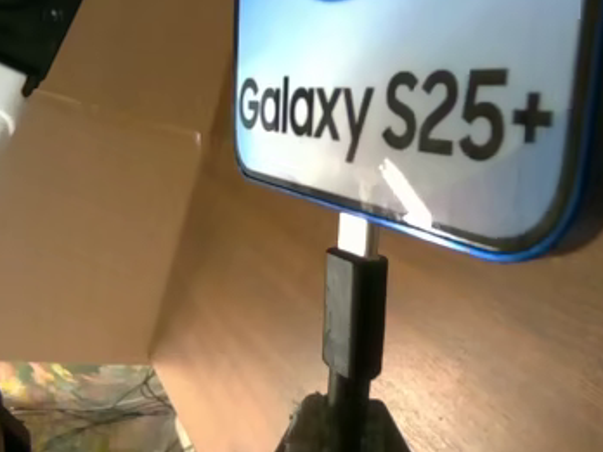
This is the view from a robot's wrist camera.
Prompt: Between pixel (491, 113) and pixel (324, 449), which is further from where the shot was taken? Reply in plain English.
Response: My answer is pixel (324, 449).

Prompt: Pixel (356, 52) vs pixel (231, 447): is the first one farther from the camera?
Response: No.

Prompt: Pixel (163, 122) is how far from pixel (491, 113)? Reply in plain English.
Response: I'd say 0.867 meters.

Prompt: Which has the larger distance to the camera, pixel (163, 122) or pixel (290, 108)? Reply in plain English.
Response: Pixel (163, 122) is further.

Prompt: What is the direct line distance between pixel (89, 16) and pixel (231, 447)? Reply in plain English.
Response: I get 0.598 meters.

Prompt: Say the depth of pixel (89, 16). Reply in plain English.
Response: Around 0.789 meters.

